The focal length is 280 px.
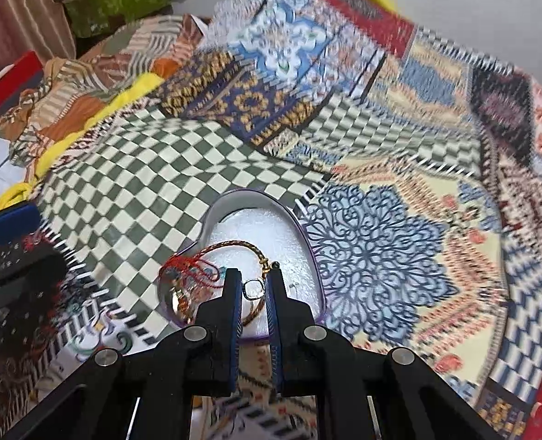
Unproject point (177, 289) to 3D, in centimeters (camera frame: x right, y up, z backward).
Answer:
(-5.6, -4.3, -16.3)

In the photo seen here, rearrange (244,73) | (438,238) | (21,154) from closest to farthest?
(438,238) → (244,73) → (21,154)

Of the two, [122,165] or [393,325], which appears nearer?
[393,325]

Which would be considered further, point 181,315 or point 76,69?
point 76,69

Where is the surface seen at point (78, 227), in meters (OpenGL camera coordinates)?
(-0.171, -0.009, -0.212)

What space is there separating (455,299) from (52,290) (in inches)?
11.84

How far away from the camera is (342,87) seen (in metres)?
0.347

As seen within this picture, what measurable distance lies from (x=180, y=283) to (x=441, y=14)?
129.2cm

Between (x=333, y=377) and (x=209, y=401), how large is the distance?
0.409 feet

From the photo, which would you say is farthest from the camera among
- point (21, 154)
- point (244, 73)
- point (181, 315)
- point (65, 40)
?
point (65, 40)

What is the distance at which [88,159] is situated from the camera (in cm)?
24.2

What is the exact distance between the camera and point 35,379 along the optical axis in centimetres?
13.2

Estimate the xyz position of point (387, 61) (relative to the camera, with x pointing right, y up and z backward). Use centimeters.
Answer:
(19.7, 25.6, -38.9)

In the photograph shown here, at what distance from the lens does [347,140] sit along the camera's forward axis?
11.90 inches

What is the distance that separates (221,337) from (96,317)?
14.8 centimetres

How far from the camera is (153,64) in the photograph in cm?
66.2

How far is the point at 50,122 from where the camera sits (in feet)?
1.683

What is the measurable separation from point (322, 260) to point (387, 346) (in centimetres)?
7.5

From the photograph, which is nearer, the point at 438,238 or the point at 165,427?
the point at 165,427

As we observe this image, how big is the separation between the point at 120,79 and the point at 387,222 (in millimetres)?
815

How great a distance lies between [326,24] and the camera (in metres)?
0.356

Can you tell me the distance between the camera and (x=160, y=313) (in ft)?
0.598

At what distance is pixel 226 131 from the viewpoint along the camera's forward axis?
0.275 m
